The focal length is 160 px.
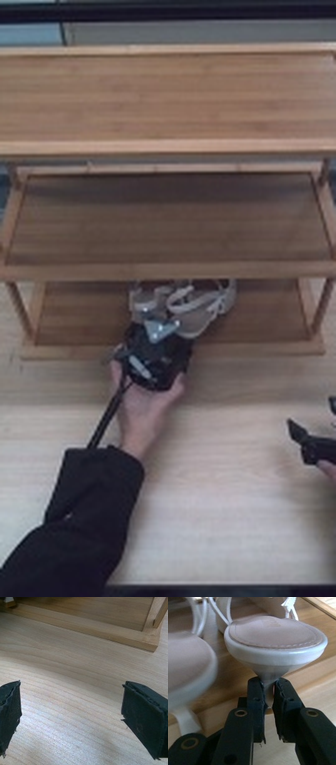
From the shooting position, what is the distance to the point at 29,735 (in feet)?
0.40

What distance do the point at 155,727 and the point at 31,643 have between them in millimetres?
167

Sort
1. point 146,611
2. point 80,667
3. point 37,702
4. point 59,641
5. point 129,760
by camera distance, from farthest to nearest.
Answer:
point 146,611 > point 59,641 > point 80,667 > point 37,702 > point 129,760

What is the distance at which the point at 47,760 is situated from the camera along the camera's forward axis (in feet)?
0.37

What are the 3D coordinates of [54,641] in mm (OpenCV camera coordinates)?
(-37, -50, 196)

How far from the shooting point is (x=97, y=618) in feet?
0.74

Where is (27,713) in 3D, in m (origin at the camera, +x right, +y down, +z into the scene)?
(-0.050, 0.029, 0.133)

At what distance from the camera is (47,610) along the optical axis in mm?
223

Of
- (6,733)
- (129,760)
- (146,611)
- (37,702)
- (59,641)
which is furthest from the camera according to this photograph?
(146,611)

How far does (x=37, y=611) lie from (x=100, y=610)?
0.313 feet

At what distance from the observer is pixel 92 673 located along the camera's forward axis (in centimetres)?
16.8

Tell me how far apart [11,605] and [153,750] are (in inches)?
9.86

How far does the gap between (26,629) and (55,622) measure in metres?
0.04

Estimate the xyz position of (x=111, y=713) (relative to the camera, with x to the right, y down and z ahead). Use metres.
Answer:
(0.023, 0.028, 0.141)

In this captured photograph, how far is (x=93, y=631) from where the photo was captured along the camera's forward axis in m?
0.20

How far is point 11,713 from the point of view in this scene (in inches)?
2.90

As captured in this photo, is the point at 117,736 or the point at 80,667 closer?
the point at 117,736

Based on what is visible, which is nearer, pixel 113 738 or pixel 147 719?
pixel 147 719

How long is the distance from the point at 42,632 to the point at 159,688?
6.01 inches

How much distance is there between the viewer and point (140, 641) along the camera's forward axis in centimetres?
19.2

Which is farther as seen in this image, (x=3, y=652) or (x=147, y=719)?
(x=3, y=652)

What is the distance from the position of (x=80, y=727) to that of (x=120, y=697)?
0.05 meters

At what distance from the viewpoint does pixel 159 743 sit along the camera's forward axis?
0.07 m
